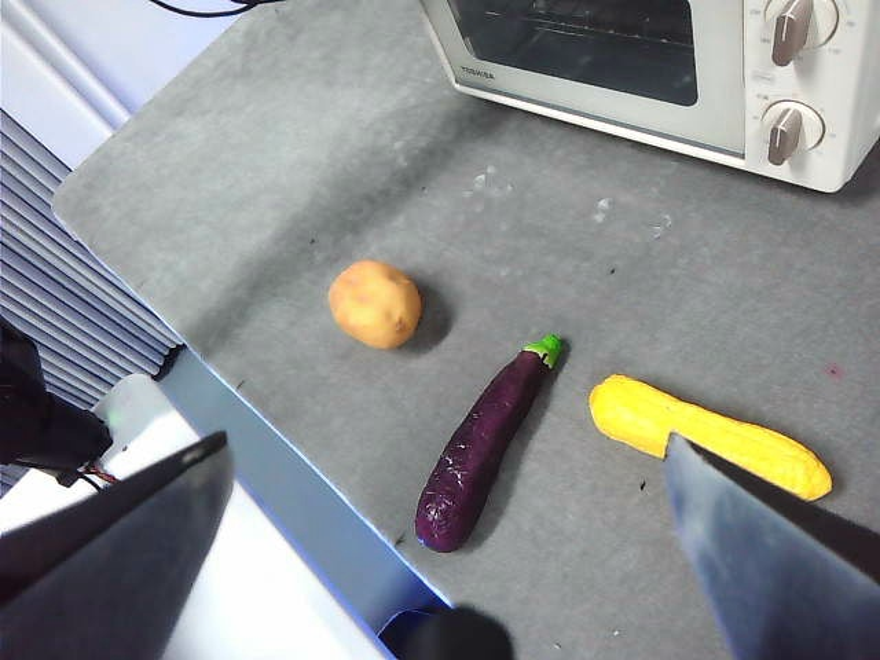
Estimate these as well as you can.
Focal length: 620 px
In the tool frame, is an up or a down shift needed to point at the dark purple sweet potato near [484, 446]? down
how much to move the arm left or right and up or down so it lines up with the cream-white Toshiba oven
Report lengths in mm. right 134; up 87
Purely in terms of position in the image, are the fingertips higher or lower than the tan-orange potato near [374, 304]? lower
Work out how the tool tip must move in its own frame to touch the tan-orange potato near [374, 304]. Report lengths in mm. left 56; down 77; forward 317
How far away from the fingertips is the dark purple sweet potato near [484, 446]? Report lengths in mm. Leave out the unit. 265
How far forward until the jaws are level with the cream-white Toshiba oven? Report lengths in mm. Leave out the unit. 344
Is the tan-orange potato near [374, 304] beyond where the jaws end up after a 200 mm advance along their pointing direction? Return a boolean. true
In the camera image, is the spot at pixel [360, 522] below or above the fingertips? below
